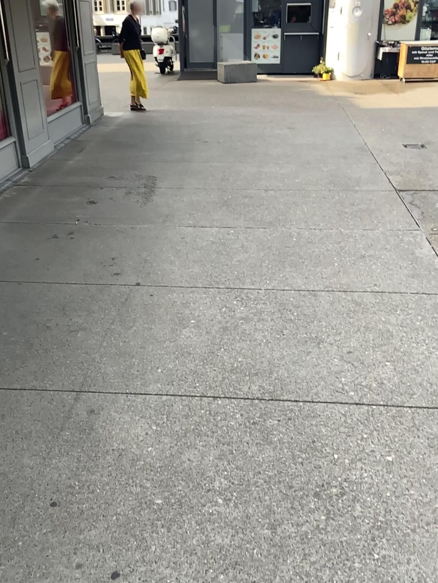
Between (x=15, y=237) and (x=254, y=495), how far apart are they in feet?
10.1

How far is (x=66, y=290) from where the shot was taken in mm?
3490

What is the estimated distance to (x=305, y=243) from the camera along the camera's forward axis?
4170 mm

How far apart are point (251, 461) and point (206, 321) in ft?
3.60

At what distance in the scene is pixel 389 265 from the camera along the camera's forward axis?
3785 millimetres

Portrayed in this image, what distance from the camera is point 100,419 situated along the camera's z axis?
7.72ft

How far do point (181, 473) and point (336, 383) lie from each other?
841 millimetres

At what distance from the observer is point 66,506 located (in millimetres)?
1924

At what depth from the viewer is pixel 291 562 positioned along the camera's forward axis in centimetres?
172

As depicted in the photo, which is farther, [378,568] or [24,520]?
[24,520]

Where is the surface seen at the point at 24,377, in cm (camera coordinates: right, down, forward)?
(-86, 38, 264)

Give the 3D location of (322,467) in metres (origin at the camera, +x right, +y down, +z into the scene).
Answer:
(0.36, 0.62, 2.10)

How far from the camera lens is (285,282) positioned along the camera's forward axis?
3573 mm

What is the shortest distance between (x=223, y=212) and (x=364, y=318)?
197cm

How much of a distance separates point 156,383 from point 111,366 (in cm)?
26

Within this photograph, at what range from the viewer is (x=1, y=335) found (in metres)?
3.01

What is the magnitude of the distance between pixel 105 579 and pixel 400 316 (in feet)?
6.78

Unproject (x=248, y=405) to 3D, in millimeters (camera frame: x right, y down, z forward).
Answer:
(123, 468, 2435)

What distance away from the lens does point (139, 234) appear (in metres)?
4.35

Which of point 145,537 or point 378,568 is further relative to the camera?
point 145,537

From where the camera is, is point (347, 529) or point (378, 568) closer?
point (378, 568)
